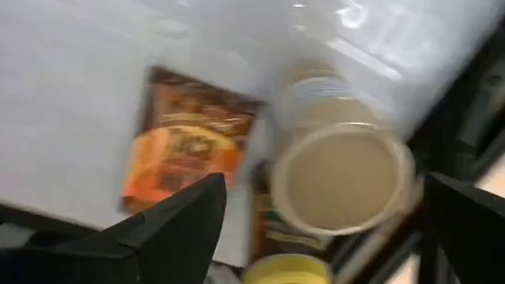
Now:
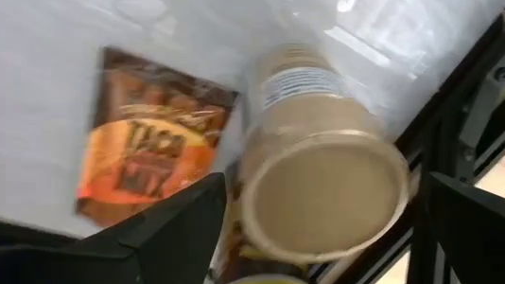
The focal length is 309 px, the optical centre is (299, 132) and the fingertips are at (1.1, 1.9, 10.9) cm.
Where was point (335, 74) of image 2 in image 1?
[346, 82]
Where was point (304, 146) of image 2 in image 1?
[322, 135]
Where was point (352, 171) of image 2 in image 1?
[360, 156]
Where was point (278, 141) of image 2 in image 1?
[302, 132]
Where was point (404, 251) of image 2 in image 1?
[411, 253]
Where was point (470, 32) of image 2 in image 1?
[464, 46]
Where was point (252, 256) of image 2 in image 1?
[279, 238]
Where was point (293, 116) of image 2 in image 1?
[313, 114]
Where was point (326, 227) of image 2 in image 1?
[340, 206]
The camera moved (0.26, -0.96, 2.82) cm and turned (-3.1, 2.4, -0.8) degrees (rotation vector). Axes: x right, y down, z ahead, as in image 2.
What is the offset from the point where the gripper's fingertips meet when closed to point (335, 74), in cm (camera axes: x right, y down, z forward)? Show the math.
Match in image 1: (346, 82)
Lens distortion: small
Without the rotation = (346, 82) rotated by (3.1, -2.4, 0.8) degrees = (334, 66)
Parallax in y = 66 - 74 = -8 px, too small to triangulate
Depth: about 14.8 cm
Right of the camera = (x - centre x) * depth / focal length = (335 - 299) * 14.8 / 309 = 1.7 cm
Down from the camera = (y - centre y) * depth / focal length = (74 - 132) * 14.8 / 309 = -2.8 cm
Offset = (right, down, depth) - fingertips = (1.7, -2.8, 14.8) - (1.1, 1.9, 10.9) = (0.6, -4.7, 3.9) cm
Would closing now pinch that exact spot? no
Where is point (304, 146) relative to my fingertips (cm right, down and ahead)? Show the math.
Match in image 1: (322, 135)
Lens distortion: small
Without the rotation = (322, 135) rotated by (3.1, -2.4, 0.8) degrees = (309, 119)
Parallax in y = 119 - 146 = -27 px
Pixels from centre = 119 - 132 = -13 px
Depth = (focal length * move down - pixels from centre * move ahead) / parallax = (309 * (-0.96) - (-13) * 2.82) / (-27) = (-296.64 - (-36.66)) / (-27) = -259.98 / (-27) = 9.6 cm
Right of the camera = (x - centre x) * depth / focal length = (304 - 299) * 9.6 / 309 = 0.2 cm
Down from the camera = (y - centre y) * depth / focal length = (146 - 132) * 9.6 / 309 = 0.4 cm
Offset = (right, down, depth) - fingertips = (0.2, 0.4, 9.6) - (1.1, 1.9, 10.9) = (-0.9, -1.5, -1.3) cm
Would closing now pinch that exact spot? maybe
